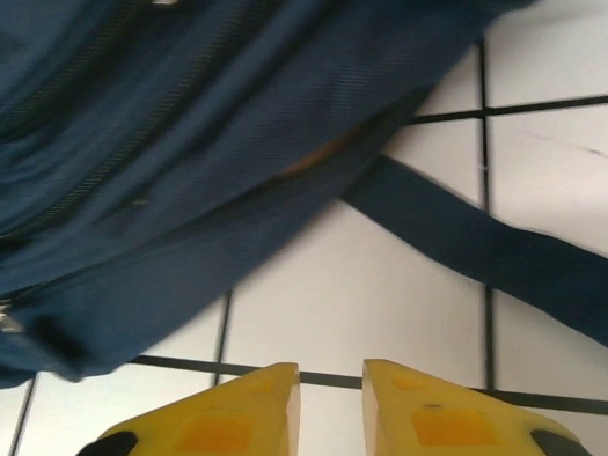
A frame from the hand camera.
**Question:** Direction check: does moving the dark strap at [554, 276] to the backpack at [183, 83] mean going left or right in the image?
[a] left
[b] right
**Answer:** a

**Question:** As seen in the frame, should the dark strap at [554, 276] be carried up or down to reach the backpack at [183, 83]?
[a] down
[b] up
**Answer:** b

